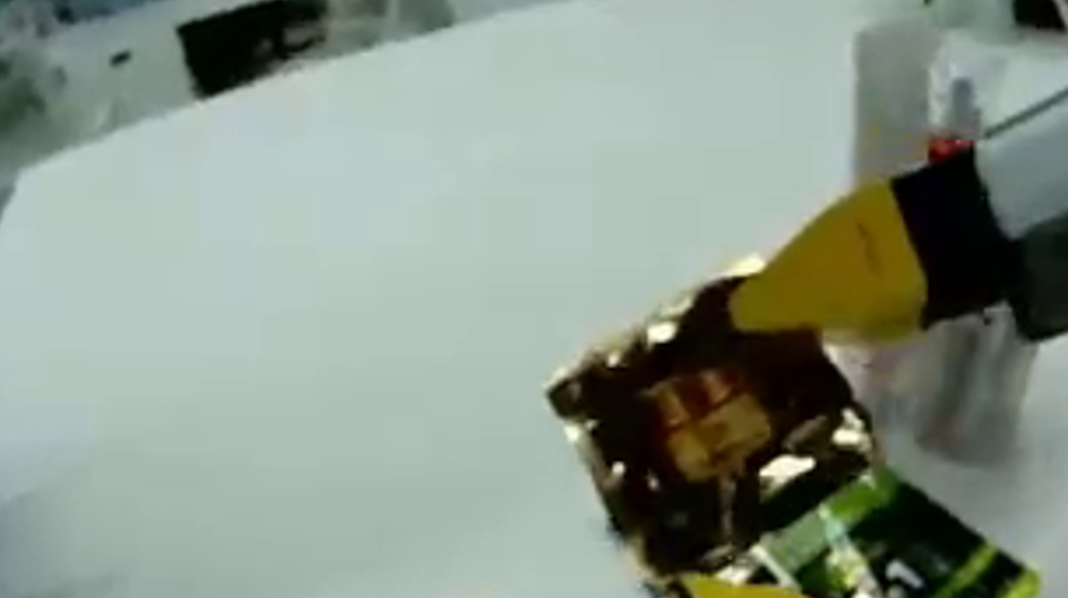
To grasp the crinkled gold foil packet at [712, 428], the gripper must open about 2.4 inches.
